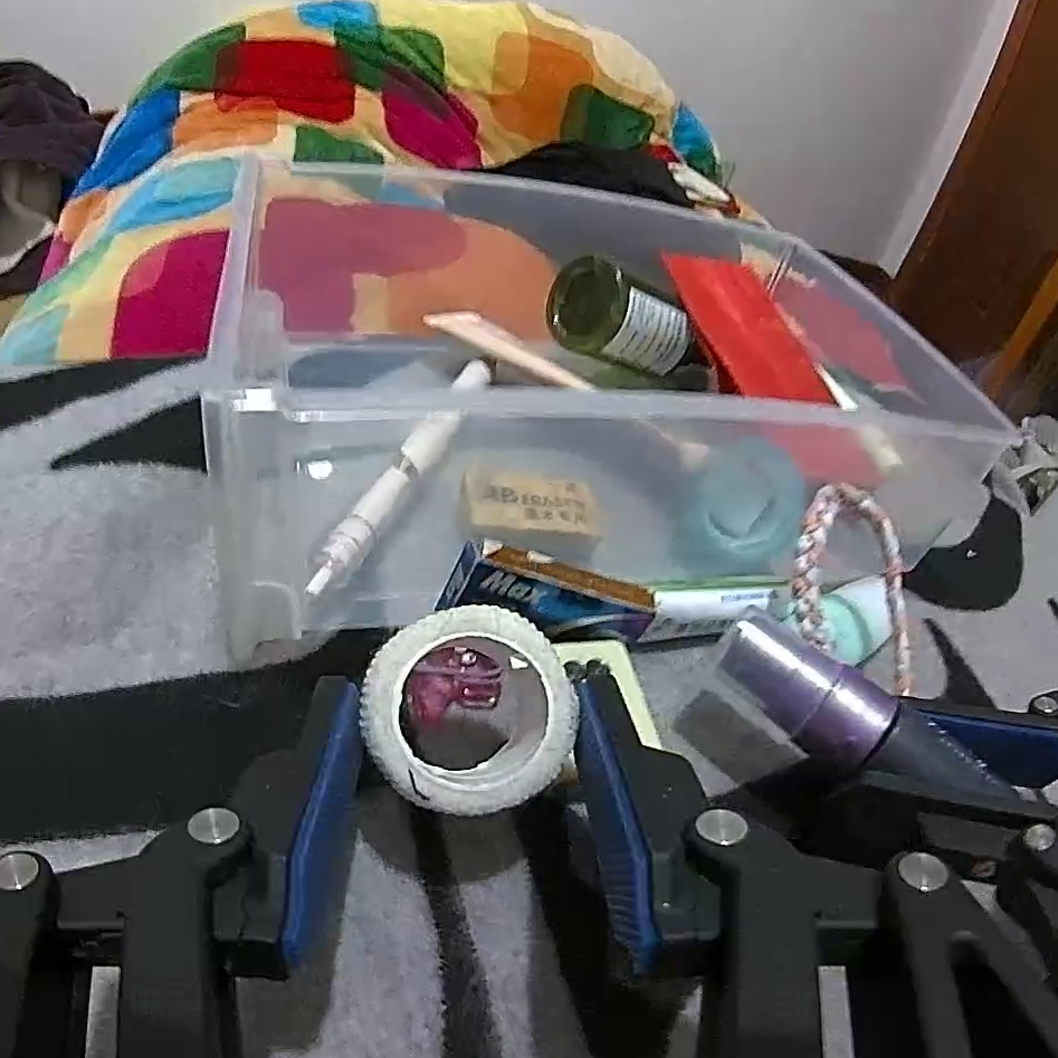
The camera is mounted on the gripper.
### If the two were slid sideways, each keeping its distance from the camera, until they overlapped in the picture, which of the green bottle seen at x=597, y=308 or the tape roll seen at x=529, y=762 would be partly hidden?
The green bottle.

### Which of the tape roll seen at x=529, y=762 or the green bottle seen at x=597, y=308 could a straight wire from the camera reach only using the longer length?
The green bottle.

